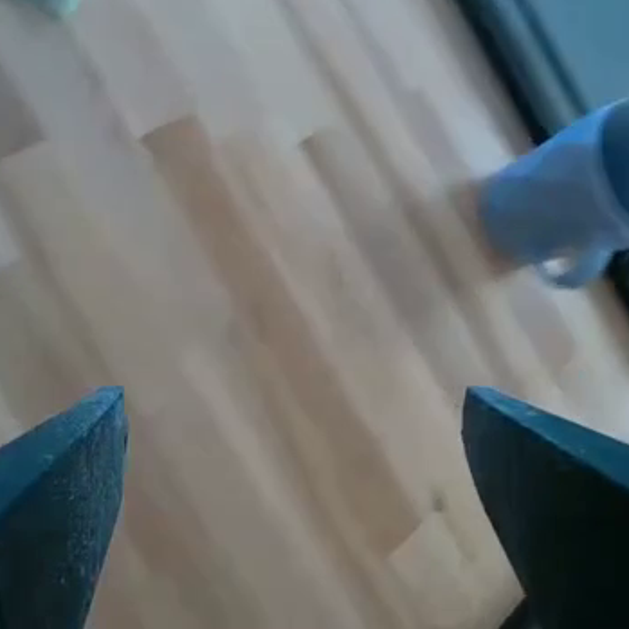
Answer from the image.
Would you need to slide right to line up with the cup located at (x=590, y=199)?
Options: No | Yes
Yes

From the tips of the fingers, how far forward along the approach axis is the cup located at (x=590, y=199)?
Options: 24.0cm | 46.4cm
24.0cm

